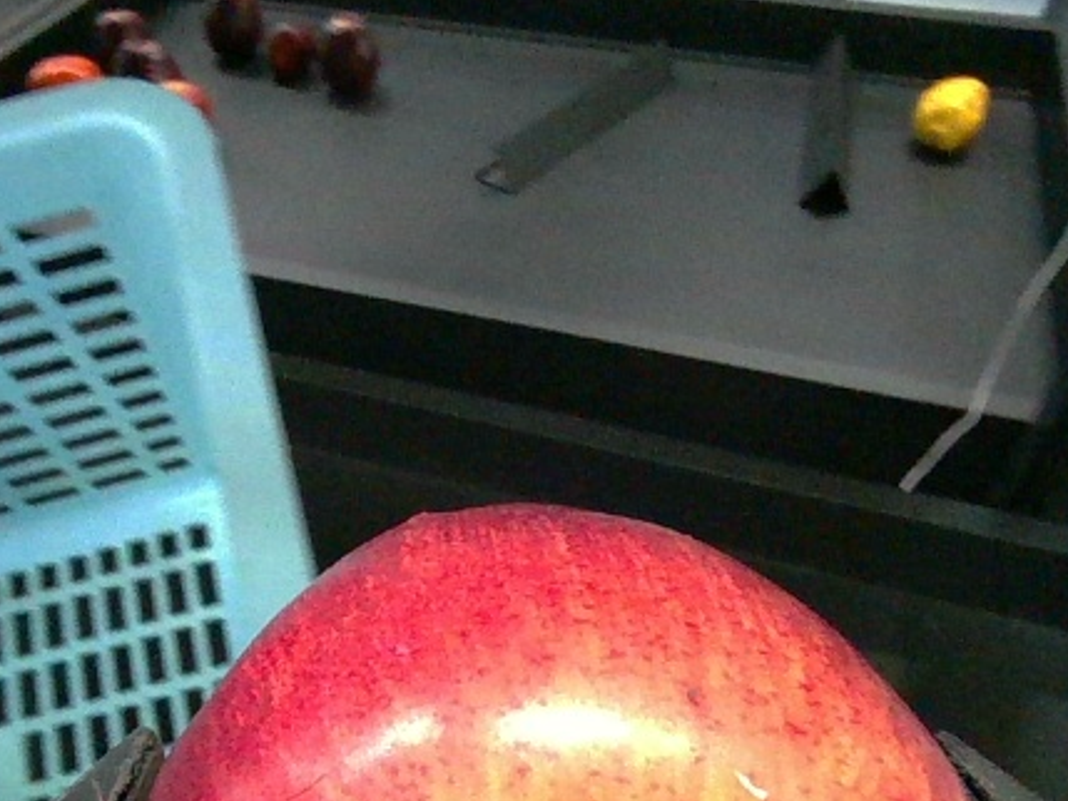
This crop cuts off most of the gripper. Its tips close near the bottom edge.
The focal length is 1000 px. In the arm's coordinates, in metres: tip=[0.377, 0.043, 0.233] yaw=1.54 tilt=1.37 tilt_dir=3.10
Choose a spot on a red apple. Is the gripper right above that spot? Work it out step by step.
Red apple: at (561, 764)
Going straight down, the gripper lands at: (538, 771)
Gap right in the image ≈ -0.002 m
Gap up in the image ≈ -0.020 m
Image right, in the arm's axes = (cos(yaw), sin(yaw)) = (cos(1.54), sin(1.54)) = (0.031, 1.000)
Image up, in the arm's axes = (-sin(yaw), cos(yaw)) = (-1.000, 0.031)
Move = gap right × image right + gap up × image up = -0.002 × (0.031, 1.000) + (-0.020) × (-1.000, 0.031) = (0.020, -0.003) m
Target = tip + move = (0.377, 0.043) + (0.020, -0.003) = (0.397, 0.040) m
Length of the move = √(0.020² + (-0.003)²) = 0.02022 m
Lined up (within 0.02 m)? 0.02022 ≥ 0.02, so no
